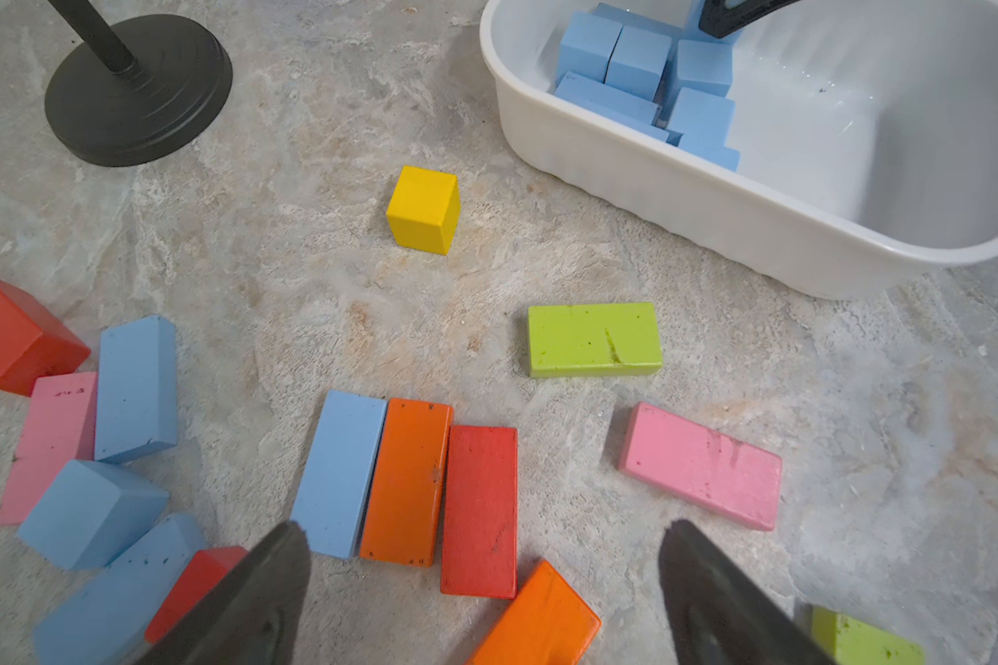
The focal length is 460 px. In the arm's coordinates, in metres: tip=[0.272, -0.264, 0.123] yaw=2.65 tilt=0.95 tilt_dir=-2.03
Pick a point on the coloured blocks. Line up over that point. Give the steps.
Coloured blocks: at (481, 505)
Where the gripper would land: (500, 532)
Gap right in the picture ≈ -0.007 m
Gap up in the picture ≈ 0.009 m
Picture right, in the arm's axes = (cos(yaw), sin(yaw)) = (cos(2.65), sin(2.65)) = (-0.882, 0.472)
Picture up, in the arm's axes = (-sin(yaw), cos(yaw)) = (-0.472, -0.882)
Move = gap right · picture right + gap up · picture up = -0.007 · (-0.882, 0.472) + 0.009 · (-0.472, -0.882) = (0.002, -0.011) m
Goal = tip + move = (0.272, -0.264) + (0.002, -0.011) = (0.274, -0.275) m
Length of the move = √(0.002² + (-0.011)²) = 0.011 m
Lined up already (within 0.02 m)? 0.011 < 0.02, so yes
